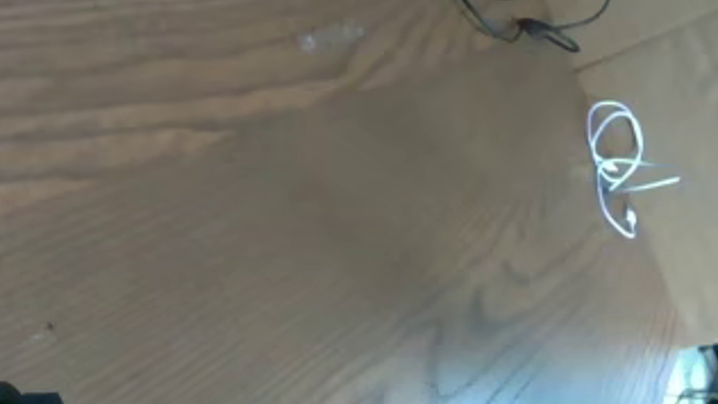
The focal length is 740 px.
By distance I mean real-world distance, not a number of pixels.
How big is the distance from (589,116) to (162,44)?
0.658 meters

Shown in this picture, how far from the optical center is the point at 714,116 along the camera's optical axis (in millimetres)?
880

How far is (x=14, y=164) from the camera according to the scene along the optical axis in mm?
324

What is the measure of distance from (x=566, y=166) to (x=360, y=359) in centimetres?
44.8

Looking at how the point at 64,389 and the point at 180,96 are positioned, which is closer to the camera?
the point at 64,389

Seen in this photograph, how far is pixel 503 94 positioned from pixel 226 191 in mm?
411

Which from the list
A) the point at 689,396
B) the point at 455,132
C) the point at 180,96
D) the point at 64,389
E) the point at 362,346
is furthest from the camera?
the point at 689,396

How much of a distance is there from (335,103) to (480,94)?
0.234 m

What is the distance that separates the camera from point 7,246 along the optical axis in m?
0.311

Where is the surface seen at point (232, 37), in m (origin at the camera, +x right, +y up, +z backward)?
(-0.078, 0.102, -0.457)

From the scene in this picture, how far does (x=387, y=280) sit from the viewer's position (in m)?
0.503

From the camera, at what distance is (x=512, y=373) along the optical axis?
23.29 inches

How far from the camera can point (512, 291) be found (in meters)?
0.635

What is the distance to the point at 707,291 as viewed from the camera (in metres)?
0.949

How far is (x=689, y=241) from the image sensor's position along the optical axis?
0.941m

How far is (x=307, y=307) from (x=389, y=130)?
179mm

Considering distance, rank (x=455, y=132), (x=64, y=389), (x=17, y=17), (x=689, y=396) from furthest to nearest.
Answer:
(x=689, y=396), (x=455, y=132), (x=17, y=17), (x=64, y=389)

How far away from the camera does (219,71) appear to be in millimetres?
437

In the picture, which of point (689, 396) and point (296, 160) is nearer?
point (296, 160)

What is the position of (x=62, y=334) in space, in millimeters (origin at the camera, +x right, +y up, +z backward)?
(-125, -56, -318)

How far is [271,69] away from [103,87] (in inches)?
5.09

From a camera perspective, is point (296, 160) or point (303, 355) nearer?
point (303, 355)

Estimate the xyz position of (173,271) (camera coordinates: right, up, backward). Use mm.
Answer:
(-91, -34, -371)
